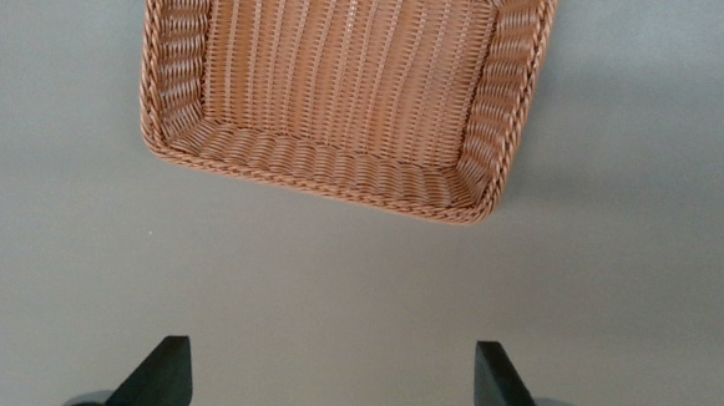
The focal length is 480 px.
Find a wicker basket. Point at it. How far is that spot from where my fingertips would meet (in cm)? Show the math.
Where the fingertips would meet: at (333, 367), depth ≈ 16.4 cm
Wicker basket: at (342, 54), depth ≈ 47.3 cm
Ahead = object depth - fingertip depth = 47.3 - 16.4 = 30.9 cm
Right of the fingertips ≈ -1.1 cm
Down from the fingertips ≈ -19.0 cm
Distance = √(ahead² + right² + down²) = √(30.9² + (-1.1)² + (-19.0)²) = 36.3 cm
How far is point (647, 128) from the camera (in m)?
0.491
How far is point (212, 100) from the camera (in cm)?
48.9
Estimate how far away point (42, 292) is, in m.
0.572
